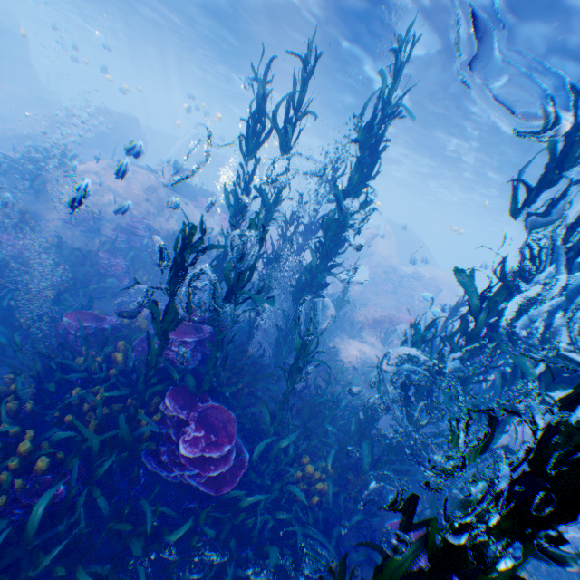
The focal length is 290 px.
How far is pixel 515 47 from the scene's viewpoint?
32.7 ft

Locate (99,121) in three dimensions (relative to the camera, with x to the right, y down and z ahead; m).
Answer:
(-15.01, -13.22, 22.81)

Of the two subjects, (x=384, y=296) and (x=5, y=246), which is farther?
(x=384, y=296)

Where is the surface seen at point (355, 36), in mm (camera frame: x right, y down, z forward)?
(2981, -11491, 13156)

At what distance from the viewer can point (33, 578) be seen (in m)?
3.41

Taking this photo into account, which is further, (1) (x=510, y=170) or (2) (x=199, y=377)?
(1) (x=510, y=170)

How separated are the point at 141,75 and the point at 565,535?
67.0 m

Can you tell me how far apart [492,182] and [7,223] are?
33.1 meters

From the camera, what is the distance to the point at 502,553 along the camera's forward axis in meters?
1.10

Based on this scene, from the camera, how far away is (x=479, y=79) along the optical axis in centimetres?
1246

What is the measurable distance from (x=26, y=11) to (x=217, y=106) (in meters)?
24.5

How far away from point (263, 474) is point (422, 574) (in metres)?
4.76

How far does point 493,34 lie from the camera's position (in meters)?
9.84

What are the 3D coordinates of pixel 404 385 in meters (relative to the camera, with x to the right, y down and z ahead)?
(2.44, 2.04, 6.18)

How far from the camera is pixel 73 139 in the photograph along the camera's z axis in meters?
21.1

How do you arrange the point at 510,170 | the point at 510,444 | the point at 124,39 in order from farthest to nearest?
the point at 124,39, the point at 510,170, the point at 510,444

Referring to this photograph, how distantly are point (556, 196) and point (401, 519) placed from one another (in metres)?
4.79

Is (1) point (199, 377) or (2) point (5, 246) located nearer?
(1) point (199, 377)

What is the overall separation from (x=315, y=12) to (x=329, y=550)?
1817 cm

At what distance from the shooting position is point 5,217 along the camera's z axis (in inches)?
393

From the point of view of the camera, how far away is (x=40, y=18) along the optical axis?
123ft

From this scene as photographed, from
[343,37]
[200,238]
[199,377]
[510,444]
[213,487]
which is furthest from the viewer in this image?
[343,37]

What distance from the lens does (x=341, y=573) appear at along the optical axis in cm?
206
